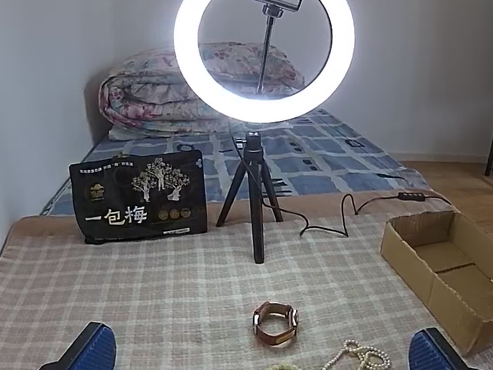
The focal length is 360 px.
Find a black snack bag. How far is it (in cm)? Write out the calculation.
Position in the image: (124, 197)
Edges: (135, 155), (143, 238)
Size in the image = sqrt((143 - 135)^2 + (238 - 155)^2) = 83 px
Physical size ≈ 14.4 cm
Distance from the camera = focal length * physical size / size in the image = 360 * 14.4 / 83 = 62.5 cm
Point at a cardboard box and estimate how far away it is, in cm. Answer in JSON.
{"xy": [476, 289], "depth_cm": 48.1}
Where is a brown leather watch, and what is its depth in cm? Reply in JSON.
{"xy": [268, 309], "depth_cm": 45.3}
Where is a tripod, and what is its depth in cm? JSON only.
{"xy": [252, 166], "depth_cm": 56.1}
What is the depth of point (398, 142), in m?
1.949
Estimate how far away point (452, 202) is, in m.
1.539
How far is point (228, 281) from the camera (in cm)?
51.8
